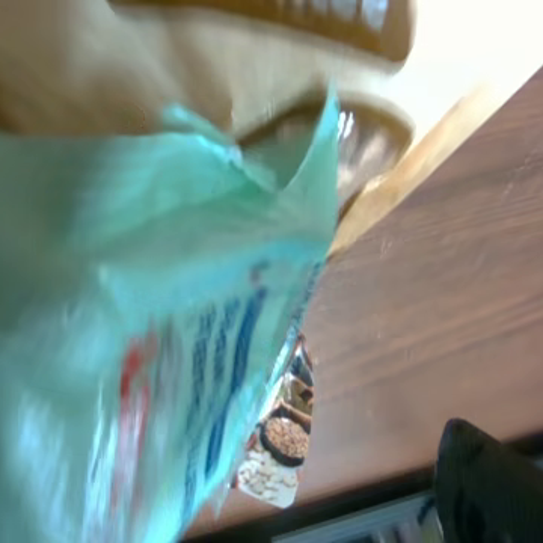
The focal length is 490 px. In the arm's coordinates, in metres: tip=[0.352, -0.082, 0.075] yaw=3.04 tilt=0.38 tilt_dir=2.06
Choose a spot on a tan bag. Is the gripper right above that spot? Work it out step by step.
Tan bag: at (424, 53)
Where the gripper would land: (155, 203)
Offset right in the picture ≈ 0.078 m
Offset up in the picture ≈ 0.041 m
Picture right, in the arm's axes = (cos(yaw), sin(yaw)) = (cos(3.04), sin(3.04)) = (-0.995, 0.101)
Picture up, in the arm's axes = (-sin(yaw), cos(yaw)) = (-0.101, -0.995)
Move = offset right × picture right + offset up × picture up = 0.078 × (-0.995, 0.101) + 0.041 × (-0.101, -0.995) = (-0.082, -0.033) m
New position = tip + move = (0.352, -0.082) + (-0.082, -0.033) = (0.270, -0.115) m
Distance to move = √((-0.082)² + (-0.033)²) = 0.088 m
Lined up (within 0.02 m)? 0.088 ≥ 0.02, so no
